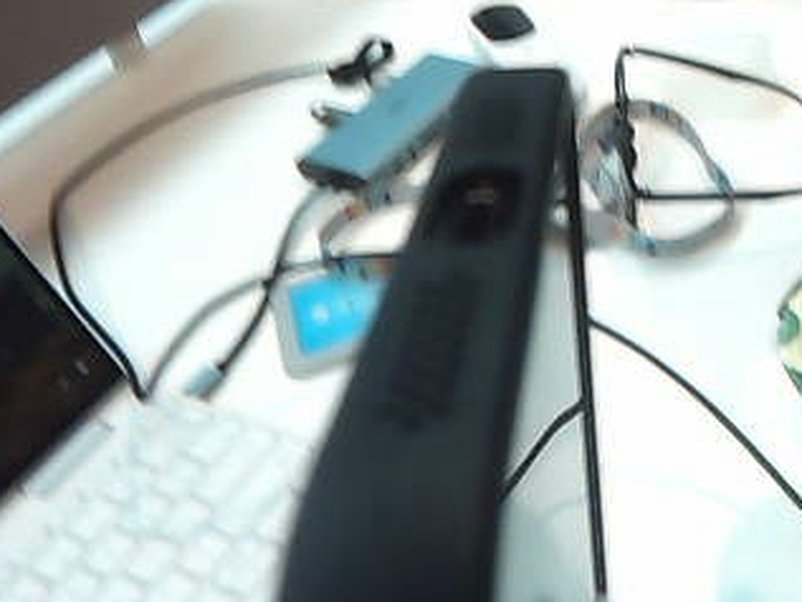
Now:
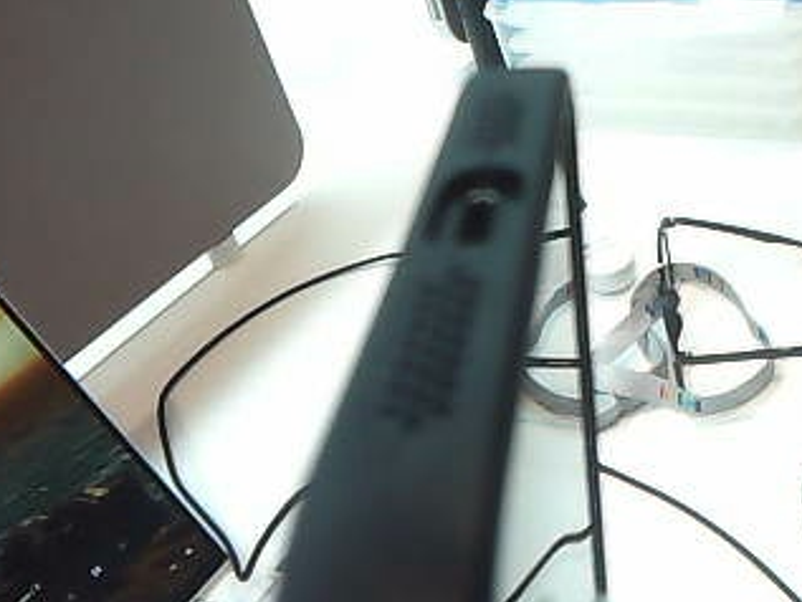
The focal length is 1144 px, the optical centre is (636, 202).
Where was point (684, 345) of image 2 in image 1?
[639, 180]
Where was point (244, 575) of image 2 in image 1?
[143, 396]
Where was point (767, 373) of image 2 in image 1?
[728, 217]
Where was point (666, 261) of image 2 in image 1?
[623, 97]
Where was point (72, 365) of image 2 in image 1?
out of view
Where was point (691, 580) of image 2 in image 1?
[639, 426]
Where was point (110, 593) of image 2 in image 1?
out of view
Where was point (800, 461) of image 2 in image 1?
[759, 310]
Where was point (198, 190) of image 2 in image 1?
out of view
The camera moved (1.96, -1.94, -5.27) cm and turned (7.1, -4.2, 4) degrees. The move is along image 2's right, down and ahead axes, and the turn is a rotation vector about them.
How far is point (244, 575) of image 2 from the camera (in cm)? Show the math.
Match in image 1: (143, 396)
Lens distortion: small
With the camera's turn undone = (143, 396) rotated by (-7.1, 4.2, -4) degrees = (246, 570)
Shift in y = 570 - 575 = -5 px, too small to triangulate
Depth by eye: about 56.8 cm
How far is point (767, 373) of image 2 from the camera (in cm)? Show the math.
Match in image 1: (728, 217)
Lens distortion: small
With the camera's turn undone = (728, 217) rotated by (-7.1, 4.2, -4) degrees = (820, 351)
Shift in x = 820 - 767 = 53 px
Pixels from centre = 820 - 636 = 184 px
Depth = (focal length * move right - pixels from centre * move ahead) / shift = (1144 * 1.96 - 184 * (-5.27)) / 53 = (2242.24 - (-969.68)) / 53 = 3211.92 / 53 = 60.6 cm
